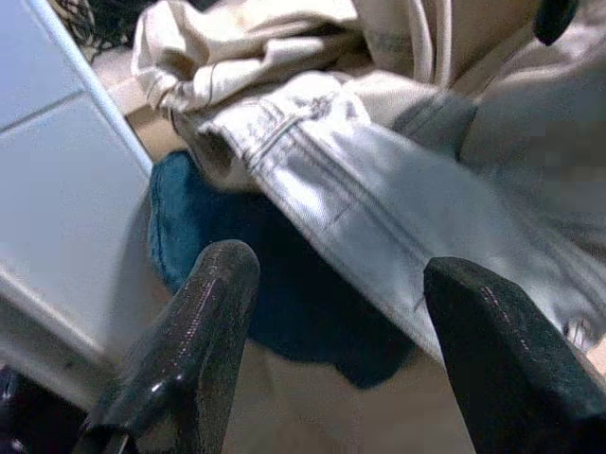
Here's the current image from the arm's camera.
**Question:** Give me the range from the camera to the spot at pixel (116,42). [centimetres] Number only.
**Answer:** 80.7

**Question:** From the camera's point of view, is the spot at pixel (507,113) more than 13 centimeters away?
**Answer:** yes

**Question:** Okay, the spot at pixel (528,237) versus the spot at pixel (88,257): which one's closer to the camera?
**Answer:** spot at pixel (528,237)

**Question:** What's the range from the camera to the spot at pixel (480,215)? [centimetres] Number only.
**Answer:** 18.5

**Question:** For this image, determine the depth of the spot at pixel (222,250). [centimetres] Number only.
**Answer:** 9.2

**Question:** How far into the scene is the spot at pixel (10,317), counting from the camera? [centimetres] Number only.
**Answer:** 28.6

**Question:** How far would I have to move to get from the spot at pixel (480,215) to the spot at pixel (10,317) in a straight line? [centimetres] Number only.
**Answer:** 32.9

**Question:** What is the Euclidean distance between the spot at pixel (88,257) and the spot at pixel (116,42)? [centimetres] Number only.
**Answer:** 68.4

